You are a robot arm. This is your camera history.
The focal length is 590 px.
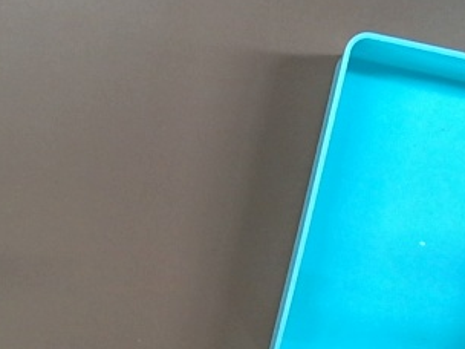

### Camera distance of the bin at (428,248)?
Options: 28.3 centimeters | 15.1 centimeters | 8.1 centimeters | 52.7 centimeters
52.7 centimeters

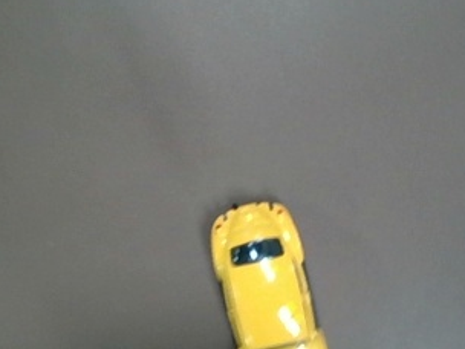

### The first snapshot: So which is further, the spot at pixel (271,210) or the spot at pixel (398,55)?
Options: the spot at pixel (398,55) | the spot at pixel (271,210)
the spot at pixel (271,210)

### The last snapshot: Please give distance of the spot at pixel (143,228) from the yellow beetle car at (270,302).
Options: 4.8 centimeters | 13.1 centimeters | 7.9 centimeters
7.9 centimeters

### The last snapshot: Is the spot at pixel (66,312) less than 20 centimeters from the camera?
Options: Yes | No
No

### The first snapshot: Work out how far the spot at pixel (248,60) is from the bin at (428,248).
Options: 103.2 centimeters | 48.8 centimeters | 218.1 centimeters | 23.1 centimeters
23.1 centimeters

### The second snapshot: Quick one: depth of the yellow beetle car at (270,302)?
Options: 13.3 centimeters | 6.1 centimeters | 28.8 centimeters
28.8 centimeters

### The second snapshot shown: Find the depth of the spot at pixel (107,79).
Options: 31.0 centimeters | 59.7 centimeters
31.0 centimeters

